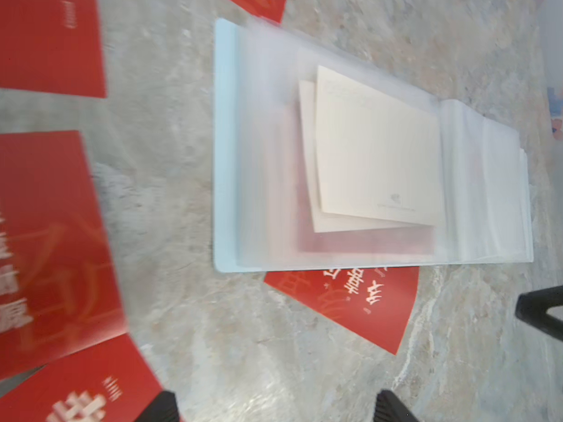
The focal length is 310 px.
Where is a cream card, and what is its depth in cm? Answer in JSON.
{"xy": [379, 164], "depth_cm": 22.7}
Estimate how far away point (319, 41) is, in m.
0.23
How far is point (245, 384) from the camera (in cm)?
18.2
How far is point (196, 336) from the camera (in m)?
0.17
